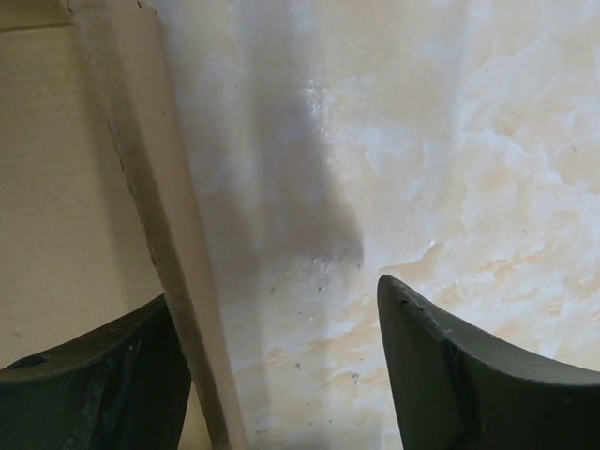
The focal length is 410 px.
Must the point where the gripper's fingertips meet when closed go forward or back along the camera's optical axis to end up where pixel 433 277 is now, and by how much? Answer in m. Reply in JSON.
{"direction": "forward", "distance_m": 0.026}

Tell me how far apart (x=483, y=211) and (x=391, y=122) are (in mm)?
58

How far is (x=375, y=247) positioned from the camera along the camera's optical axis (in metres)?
0.163

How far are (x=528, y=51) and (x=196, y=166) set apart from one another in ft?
0.409

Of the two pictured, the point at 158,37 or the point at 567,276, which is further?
the point at 567,276

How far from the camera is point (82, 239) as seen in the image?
138 millimetres

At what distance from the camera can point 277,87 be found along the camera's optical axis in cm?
13.2

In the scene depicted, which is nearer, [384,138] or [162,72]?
[162,72]

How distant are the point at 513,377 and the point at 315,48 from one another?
0.109 metres

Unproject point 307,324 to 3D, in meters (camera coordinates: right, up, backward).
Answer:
(0.003, -0.042, -0.171)

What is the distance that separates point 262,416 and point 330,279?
2.97 inches

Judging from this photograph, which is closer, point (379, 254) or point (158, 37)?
point (158, 37)

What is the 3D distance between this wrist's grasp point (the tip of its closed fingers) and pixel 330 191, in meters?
0.037

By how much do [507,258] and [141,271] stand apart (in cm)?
15.3

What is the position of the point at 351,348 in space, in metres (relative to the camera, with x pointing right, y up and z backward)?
(0.023, -0.055, -0.180)

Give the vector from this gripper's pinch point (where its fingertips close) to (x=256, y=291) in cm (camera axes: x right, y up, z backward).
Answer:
(-1.4, -0.4, -1.0)

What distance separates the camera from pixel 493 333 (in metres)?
0.195

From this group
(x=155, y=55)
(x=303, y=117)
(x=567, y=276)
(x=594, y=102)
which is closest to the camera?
(x=155, y=55)

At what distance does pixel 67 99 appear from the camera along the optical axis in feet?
0.397

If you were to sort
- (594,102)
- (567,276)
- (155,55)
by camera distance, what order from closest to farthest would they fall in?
(155,55) < (594,102) < (567,276)

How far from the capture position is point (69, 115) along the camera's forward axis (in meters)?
0.123

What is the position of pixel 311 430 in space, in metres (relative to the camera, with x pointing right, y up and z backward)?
(0.006, -0.100, -0.196)

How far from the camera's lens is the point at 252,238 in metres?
0.150

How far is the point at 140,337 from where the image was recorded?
0.089 meters

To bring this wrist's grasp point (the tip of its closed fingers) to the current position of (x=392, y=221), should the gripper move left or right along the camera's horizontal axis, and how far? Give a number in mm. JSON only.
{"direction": "right", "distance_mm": 40}

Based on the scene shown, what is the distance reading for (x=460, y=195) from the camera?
16.2cm

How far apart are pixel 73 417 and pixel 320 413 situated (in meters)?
0.150
